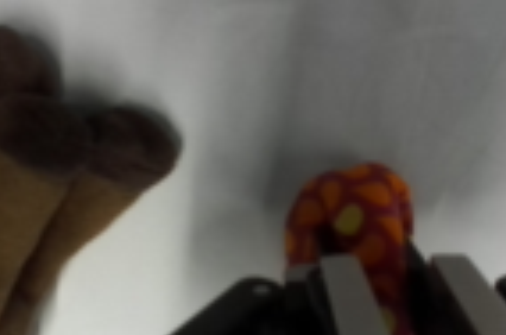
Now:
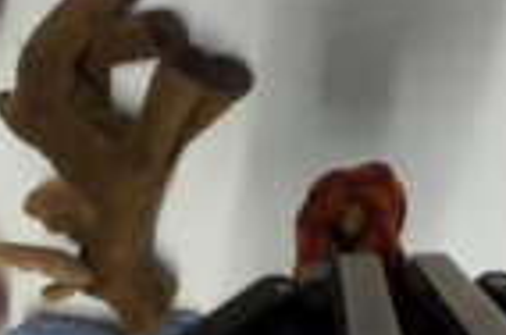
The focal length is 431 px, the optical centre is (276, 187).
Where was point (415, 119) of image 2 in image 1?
[459, 209]
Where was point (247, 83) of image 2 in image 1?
[169, 157]
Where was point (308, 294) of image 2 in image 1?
on the gripper
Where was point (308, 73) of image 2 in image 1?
[278, 135]
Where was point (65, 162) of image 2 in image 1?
out of view
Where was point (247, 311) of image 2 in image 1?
on the gripper
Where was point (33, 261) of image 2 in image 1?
out of view
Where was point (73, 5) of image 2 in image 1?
out of view
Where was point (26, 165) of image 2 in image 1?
out of view
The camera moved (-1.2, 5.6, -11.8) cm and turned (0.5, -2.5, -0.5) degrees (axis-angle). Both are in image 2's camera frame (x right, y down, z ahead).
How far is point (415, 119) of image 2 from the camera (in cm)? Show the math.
Match in image 1: (459, 209)
Lens distortion: small
With the camera's turn undone = (459, 209) rotated by (-0.5, 2.5, 0.5) degrees = (482, 215)
Disparity in y = 215 - 119 = 96 px
Pixels from centre = 215 - 187 = 28 px
Depth = (focal length * move down - pixels from centre * move ahead) / disparity = (431 * 5.6 - 28 * (-11.8)) / 96 = (2413.6 - (-330.4)) / 96 = 2744 / 96 = 28.6 cm
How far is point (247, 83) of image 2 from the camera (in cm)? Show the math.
Match in image 1: (169, 157)
Lens distortion: small
With the camera's turn undone = (169, 157) rotated by (-0.5, 2.5, 0.5) degrees = (189, 160)
Disparity in y = 160 - 83 = 77 px
Pixels from centre = 160 - 187 = -27 px
Depth = (focal length * move down - pixels from centre * move ahead) / disparity = (431 * 5.6 - (-27) * (-11.8)) / 77 = (2413.6 - 318.6) / 77 = 2095 / 77 = 27.2 cm
